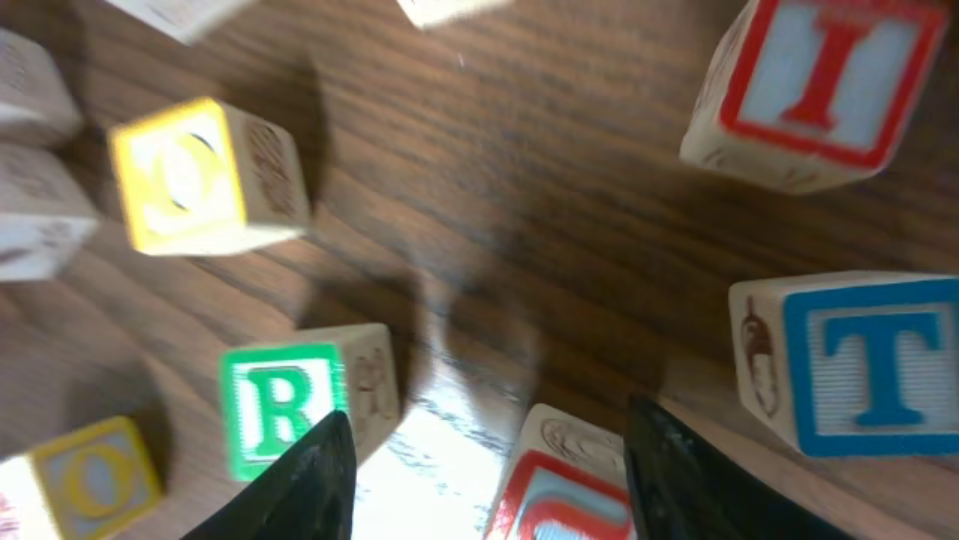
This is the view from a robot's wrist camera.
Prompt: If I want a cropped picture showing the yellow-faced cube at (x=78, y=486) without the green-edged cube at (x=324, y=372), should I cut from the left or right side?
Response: right

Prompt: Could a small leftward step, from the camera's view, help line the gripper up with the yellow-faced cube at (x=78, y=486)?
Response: yes

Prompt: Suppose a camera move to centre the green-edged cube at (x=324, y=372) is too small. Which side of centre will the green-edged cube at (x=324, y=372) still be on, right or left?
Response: left

